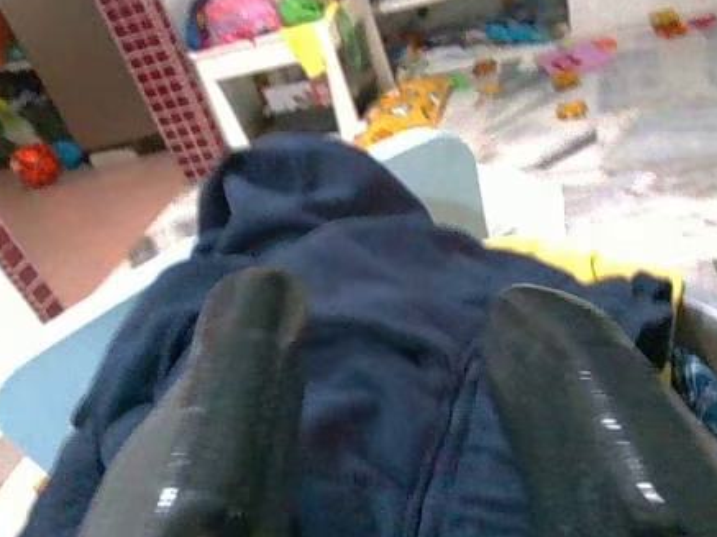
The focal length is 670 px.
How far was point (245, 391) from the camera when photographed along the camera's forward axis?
0.07 metres

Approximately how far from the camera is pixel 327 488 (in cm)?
17.1

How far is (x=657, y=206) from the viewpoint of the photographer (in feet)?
4.56

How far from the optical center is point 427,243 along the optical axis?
0.28m

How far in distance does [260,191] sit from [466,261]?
12.9cm

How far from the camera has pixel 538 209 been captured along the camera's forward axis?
1.49m

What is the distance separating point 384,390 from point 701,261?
120.8 cm

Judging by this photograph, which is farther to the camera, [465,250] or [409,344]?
[465,250]

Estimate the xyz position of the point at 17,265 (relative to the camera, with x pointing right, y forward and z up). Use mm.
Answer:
(-688, 1327, 6)

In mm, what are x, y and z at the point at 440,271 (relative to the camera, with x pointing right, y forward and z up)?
(33, 270, -1)

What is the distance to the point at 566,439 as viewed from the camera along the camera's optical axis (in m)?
0.07

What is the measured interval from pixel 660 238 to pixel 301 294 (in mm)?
1357

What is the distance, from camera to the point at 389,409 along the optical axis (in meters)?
0.19

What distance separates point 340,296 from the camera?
8.94 inches

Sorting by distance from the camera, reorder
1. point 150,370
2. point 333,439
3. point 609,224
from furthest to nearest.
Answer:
point 609,224
point 150,370
point 333,439

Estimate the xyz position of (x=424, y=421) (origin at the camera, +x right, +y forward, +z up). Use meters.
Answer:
(0.018, 0.184, -0.043)

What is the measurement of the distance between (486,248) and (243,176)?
144 mm

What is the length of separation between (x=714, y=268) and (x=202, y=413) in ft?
4.31

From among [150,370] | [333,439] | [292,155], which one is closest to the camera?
[333,439]

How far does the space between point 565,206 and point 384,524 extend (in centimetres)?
140.9

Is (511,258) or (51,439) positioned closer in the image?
(511,258)

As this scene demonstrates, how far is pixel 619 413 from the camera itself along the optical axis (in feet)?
0.21
